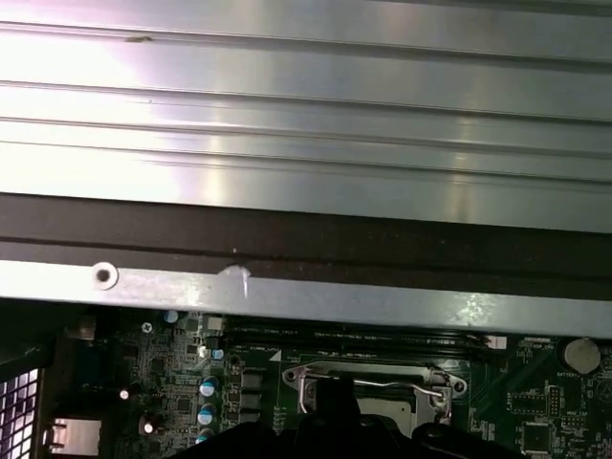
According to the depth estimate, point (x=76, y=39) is 9.3 inches from the camera.
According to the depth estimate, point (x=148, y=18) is 9.2 inches from the camera.
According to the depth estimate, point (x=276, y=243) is 2.6 inches from the camera.
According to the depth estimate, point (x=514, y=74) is 9.1 inches from the camera.
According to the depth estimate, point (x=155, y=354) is 8.3 inches from the camera.
